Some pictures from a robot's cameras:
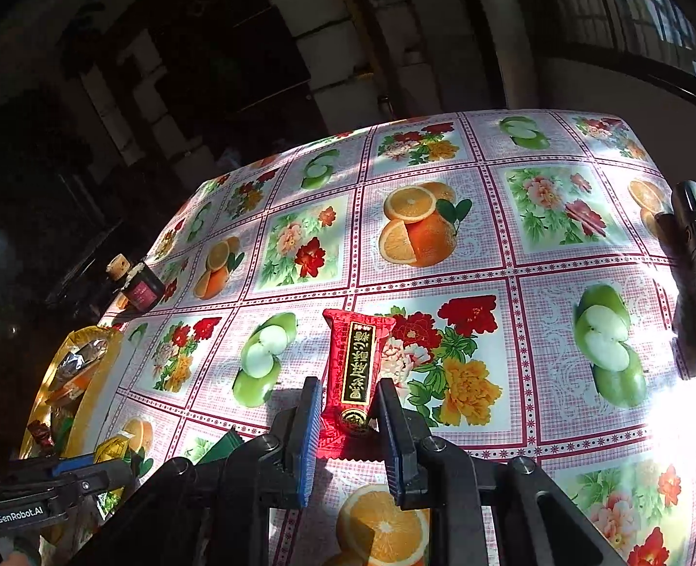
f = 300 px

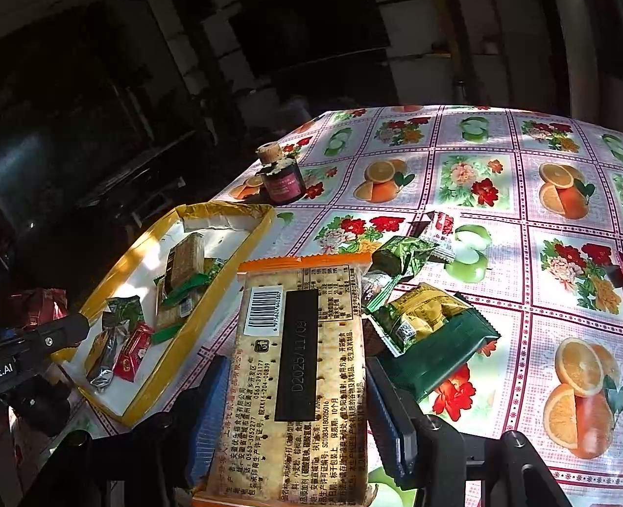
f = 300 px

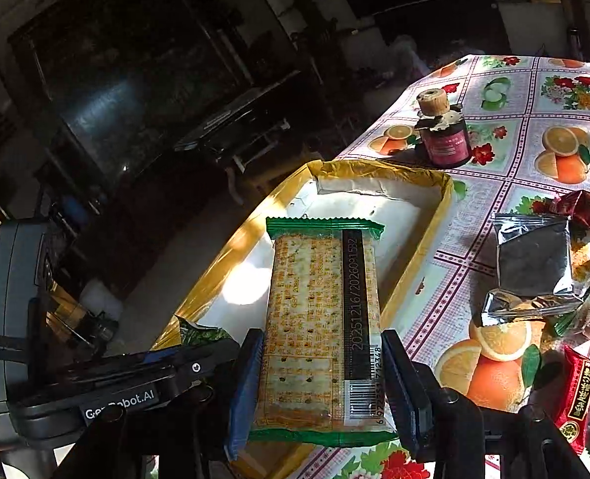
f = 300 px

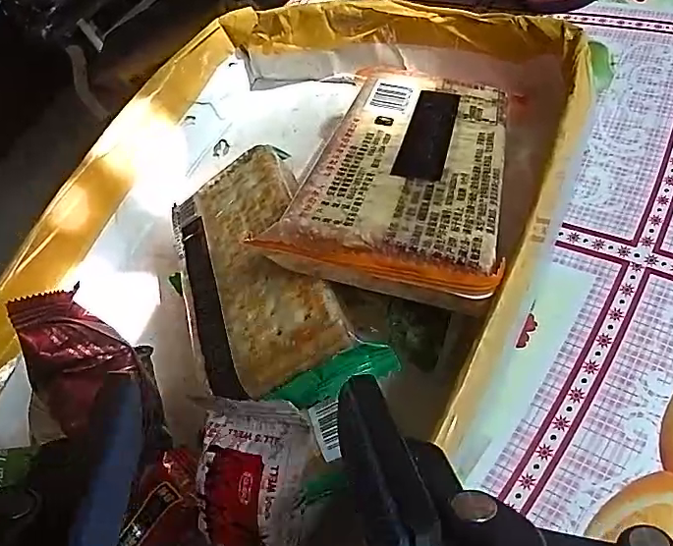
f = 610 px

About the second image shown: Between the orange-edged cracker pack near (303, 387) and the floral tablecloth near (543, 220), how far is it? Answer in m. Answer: 0.311 metres
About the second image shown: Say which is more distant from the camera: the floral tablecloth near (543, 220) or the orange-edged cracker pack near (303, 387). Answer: the floral tablecloth
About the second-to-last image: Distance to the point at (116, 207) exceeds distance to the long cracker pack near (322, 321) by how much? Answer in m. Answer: 2.294 metres
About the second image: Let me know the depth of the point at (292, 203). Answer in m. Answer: 0.445 metres
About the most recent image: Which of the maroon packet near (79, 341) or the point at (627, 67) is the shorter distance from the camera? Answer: the maroon packet near (79, 341)
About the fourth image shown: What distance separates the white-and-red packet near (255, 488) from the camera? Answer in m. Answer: 0.150 metres
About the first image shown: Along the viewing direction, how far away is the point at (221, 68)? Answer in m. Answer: 1.740 metres
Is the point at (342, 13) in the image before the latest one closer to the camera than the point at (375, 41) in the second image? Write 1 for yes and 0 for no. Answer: 0
